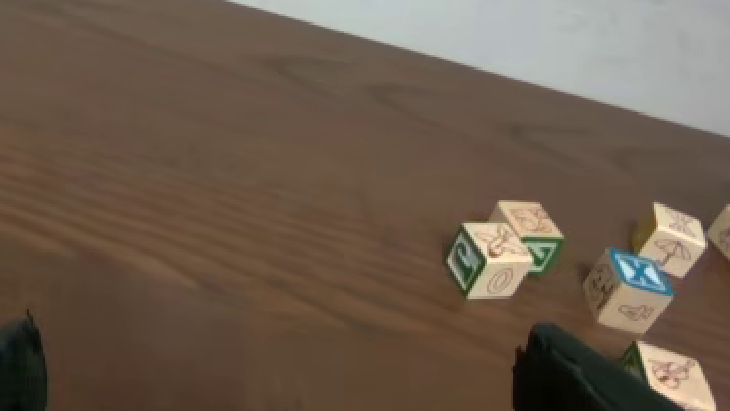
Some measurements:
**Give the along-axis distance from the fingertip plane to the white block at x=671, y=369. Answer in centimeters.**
Approximately 15.4 centimeters.

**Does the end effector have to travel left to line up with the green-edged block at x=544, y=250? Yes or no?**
no

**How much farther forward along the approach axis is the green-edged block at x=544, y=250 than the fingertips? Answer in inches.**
It's 9.1 inches.

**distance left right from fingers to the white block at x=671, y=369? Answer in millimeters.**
Something like 181 millimeters to the right.

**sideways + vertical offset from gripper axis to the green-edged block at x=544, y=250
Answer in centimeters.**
Shift 14.6 centimeters to the right and 15.5 centimeters down.

